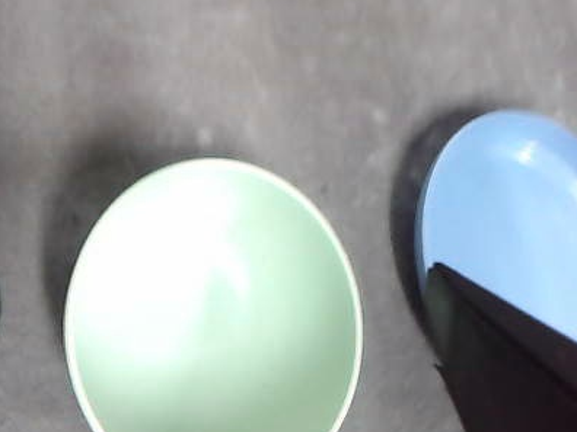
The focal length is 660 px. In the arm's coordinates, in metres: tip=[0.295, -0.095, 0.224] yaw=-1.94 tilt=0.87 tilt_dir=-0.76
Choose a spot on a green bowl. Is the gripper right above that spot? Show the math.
Green bowl: at (213, 317)
Spot straight below the gripper: (30, 368)
Offset right in the picture ≈ 0.088 m
Offset up in the picture ≈ 0.025 m
Picture right, in the arm's axes = (cos(yaw), sin(yaw)) = (cos(-1.94), sin(-1.94)) = (-0.361, -0.933)
Picture up, in the arm's axes = (-sin(yaw), cos(yaw)) = (0.933, -0.361)
Move = offset right × picture right + offset up × picture up = 0.088 × (-0.361, -0.933) + 0.025 × (0.933, -0.361) = (-0.008, -0.091) m
Goal = tip + move = (0.295, -0.095) + (-0.008, -0.091) = (0.287, -0.186) m
Length of the move = √((-0.008)² + (-0.091)²) = 0.091 m
Lined up (within 0.02 m)? 0.091 ≥ 0.02, so no
